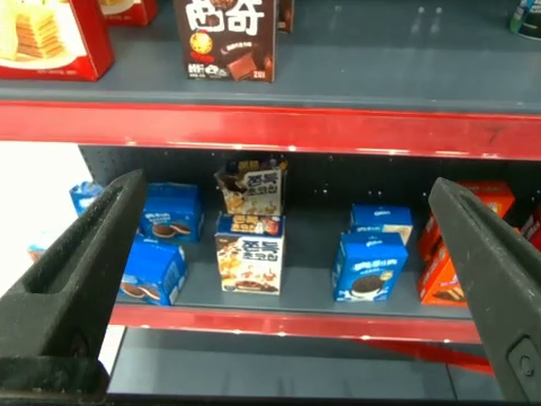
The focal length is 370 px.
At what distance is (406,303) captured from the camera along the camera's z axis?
60.5 cm

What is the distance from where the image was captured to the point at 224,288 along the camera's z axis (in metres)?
0.60

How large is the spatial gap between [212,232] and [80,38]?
42.7cm

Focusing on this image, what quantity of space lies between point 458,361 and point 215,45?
87.0cm

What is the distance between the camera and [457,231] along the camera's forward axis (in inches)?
4.37

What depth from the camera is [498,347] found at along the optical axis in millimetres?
92

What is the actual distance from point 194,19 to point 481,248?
29.4 cm

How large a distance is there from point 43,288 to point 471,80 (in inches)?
16.13

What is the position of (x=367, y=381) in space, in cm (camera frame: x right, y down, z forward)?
(22.5, 41.5, 85.4)

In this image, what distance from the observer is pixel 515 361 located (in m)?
0.09

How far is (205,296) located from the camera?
60.3 cm

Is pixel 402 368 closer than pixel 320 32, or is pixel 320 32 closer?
pixel 320 32

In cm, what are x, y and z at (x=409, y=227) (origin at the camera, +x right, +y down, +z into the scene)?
(21.1, 3.7, 56.7)

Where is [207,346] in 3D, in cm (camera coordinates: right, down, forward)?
(-15.5, 35.2, 89.1)

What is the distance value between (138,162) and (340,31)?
1.525ft

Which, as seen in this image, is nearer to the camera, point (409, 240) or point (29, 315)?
point (29, 315)

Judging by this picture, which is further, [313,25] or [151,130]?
[313,25]

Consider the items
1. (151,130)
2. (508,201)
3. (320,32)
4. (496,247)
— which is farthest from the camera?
(508,201)

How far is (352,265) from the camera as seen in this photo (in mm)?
539

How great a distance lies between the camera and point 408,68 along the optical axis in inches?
15.22

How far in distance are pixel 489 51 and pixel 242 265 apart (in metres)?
0.41

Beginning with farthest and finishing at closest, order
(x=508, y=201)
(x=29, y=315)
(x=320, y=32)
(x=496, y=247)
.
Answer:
(x=508, y=201), (x=320, y=32), (x=496, y=247), (x=29, y=315)

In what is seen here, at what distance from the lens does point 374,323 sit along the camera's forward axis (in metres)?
0.59
